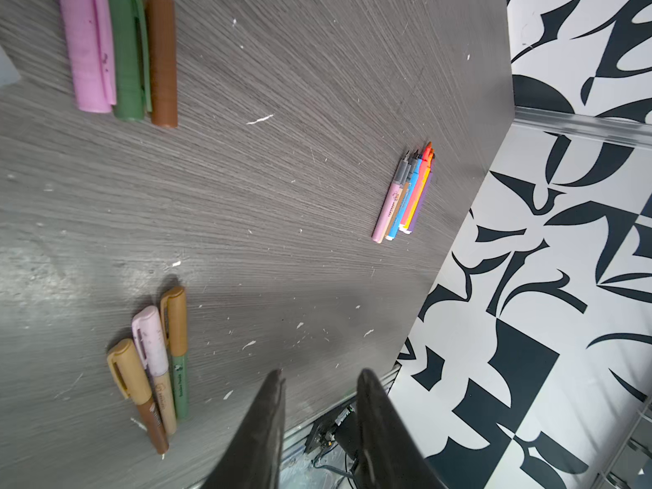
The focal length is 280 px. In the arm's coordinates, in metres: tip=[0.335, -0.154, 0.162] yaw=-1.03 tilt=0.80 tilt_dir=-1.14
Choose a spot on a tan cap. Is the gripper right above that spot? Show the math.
Tan cap: pixel (128, 372)
Spot straight below the gripper: (157, 225)
Gap right in the picture ~ -0.049 m
Gap up in the picture ~ -0.089 m
Picture right, in the arm's axes = (cos(yaw), sin(yaw)) = (cos(-1.03), sin(-1.03)) = (0.515, -0.857)
Picture up, in the arm's axes = (-sin(yaw), cos(yaw)) = (0.857, 0.515)
Move = gap right * picture right + gap up * picture up = -0.049 * (0.515, -0.857) + (-0.089) * (0.857, 0.515) = (-0.102, -0.004) m
New position = tip + move = (0.335, -0.154) + (-0.102, -0.004) = (0.233, -0.158) m
Distance to move = sqrt((-0.102)**2 + (-0.004)**2) = 0.102 m
Lined up (within 0.02 m)? 0.102 >= 0.02, so no
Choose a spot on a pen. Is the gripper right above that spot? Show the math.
Pen: pixel (147, 328)
Spot straight below the gripper: (157, 225)
Gap right in the picture ~ -0.028 m
Gap up in the picture ~ -0.064 m
Picture right, in the arm's axes = (cos(yaw), sin(yaw)) = (cos(-1.03), sin(-1.03)) = (0.515, -0.857)
Picture up, in the arm's axes = (-sin(yaw), cos(yaw)) = (0.857, 0.515)
Move = gap right * picture right + gap up * picture up = -0.028 * (0.515, -0.857) + (-0.064) * (0.857, 0.515) = (-0.069, -0.009) m
New position = tip + move = (0.335, -0.154) + (-0.069, -0.009) = (0.266, -0.163) m
Distance to move = sqrt((-0.069)**2 + (-0.009)**2) = 0.070 m
Lined up (within 0.02 m)? 0.070 >= 0.02, so no
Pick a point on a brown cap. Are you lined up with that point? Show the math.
Brown cap: pixel (161, 15)
Spot straight below the gripper: (157, 225)
Gap right in the picture ~ 0.027 m
Gap up in the picture ~ 0.106 m
Picture right, in the arm's axes = (cos(yaw), sin(yaw)) = (cos(-1.03), sin(-1.03)) = (0.515, -0.857)
Picture up, in the arm's axes = (-sin(yaw), cos(yaw)) = (0.857, 0.515)
Move = gap right * picture right + gap up * picture up = 0.027 * (0.515, -0.857) + 0.106 * (0.857, 0.515) = (0.105, 0.031) m
New position = tip + move = (0.335, -0.154) + (0.105, 0.031) = (0.440, -0.123) m
Distance to move = sqrt(0.105**2 + 0.031**2) = 0.109 m
Lined up (within 0.02 m)? 0.109 >= 0.02, so no
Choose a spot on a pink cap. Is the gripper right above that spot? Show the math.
Pink cap: pixel (86, 67)
Spot straight below the gripper: (157, 225)
Gap right in the picture ~ -0.011 m
Gap up in the picture ~ 0.087 m
Picture right, in the arm's axes = (cos(yaw), sin(yaw)) = (cos(-1.03), sin(-1.03)) = (0.515, -0.857)
Picture up, in the arm's axes = (-sin(yaw), cos(yaw)) = (0.857, 0.515)
Move = gap right * picture right + gap up * picture up = -0.011 * (0.515, -0.857) + 0.087 * (0.857, 0.515) = (0.069, 0.054) m
New position = tip + move = (0.335, -0.154) + (0.069, 0.054) = (0.404, -0.100) m
Distance to move = sqrt(0.069**2 + 0.054**2) = 0.088 m
Lined up (within 0.02 m)? 0.088 >= 0.02, so no
